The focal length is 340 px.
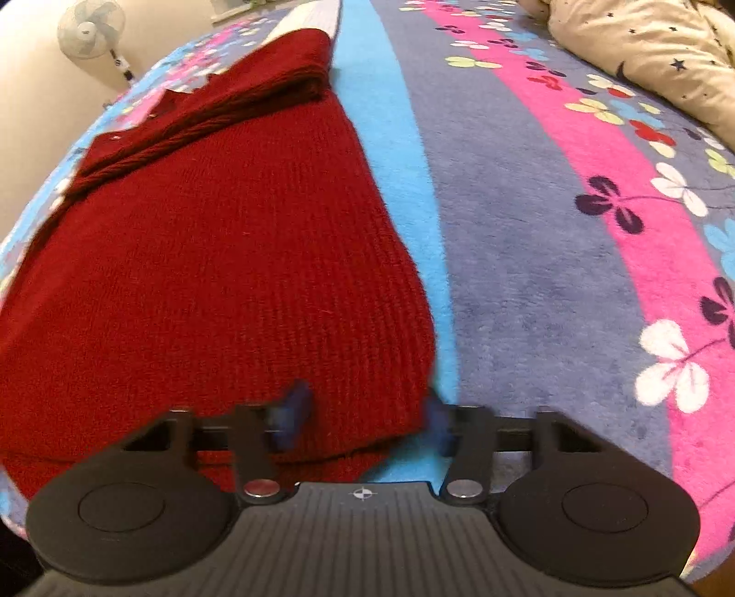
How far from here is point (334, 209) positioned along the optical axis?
0.23 meters

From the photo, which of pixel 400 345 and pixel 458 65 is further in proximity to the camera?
pixel 458 65

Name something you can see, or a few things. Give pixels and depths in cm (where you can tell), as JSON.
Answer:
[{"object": "standing fan", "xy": [92, 32]}, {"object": "sweater", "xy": [220, 275], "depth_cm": 19.0}]

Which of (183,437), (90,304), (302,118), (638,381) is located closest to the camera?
(183,437)

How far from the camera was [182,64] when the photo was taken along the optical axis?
0.77 metres

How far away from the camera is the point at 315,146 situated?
277 millimetres

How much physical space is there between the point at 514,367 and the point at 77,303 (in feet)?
1.08

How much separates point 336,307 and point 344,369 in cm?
3.2

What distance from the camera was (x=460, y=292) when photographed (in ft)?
0.61

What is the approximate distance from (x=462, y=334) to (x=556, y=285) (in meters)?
0.07

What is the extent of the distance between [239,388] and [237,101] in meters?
0.33

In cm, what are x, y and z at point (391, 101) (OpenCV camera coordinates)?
(3.0, -22.1, 32.0)

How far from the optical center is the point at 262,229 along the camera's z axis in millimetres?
229

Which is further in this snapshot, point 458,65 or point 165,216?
point 458,65

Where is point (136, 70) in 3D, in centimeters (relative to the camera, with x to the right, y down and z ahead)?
(-140.0, -147.1, 138.9)

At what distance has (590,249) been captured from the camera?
18.6 cm

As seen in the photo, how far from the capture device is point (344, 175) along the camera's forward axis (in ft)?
0.81

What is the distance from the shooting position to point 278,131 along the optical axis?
0.30 meters
